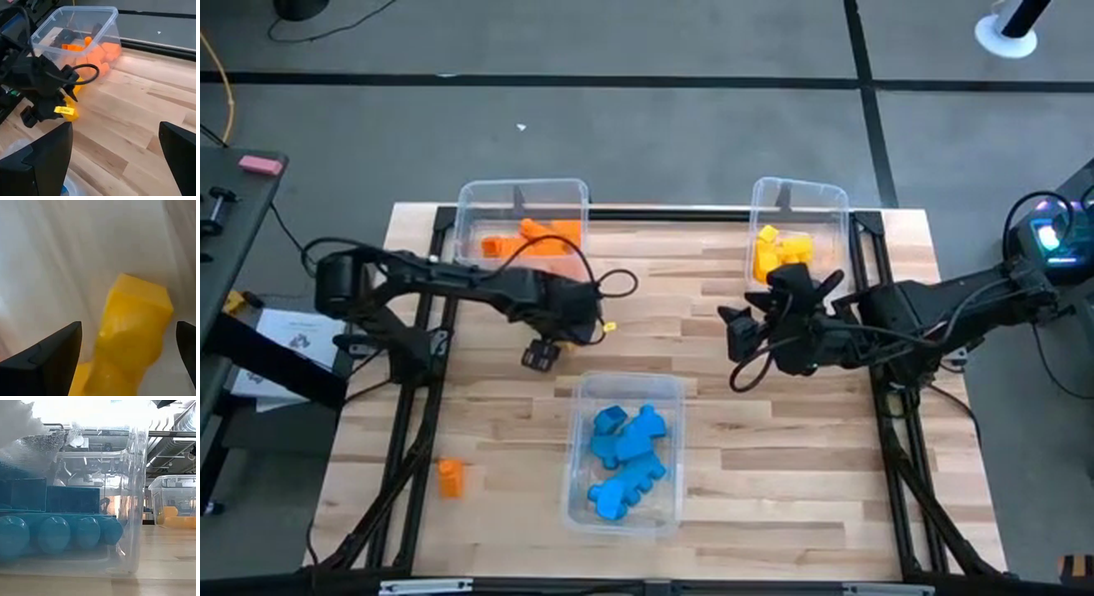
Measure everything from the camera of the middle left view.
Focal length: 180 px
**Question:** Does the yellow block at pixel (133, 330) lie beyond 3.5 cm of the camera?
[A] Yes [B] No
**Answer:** A

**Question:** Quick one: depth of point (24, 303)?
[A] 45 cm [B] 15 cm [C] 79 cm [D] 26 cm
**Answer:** B

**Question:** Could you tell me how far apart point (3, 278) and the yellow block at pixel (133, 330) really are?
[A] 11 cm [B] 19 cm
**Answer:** A

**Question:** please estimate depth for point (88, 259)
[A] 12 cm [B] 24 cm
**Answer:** A

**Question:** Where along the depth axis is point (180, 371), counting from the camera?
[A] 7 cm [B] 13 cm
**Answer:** B

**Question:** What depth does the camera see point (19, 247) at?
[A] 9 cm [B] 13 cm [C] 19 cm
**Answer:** B

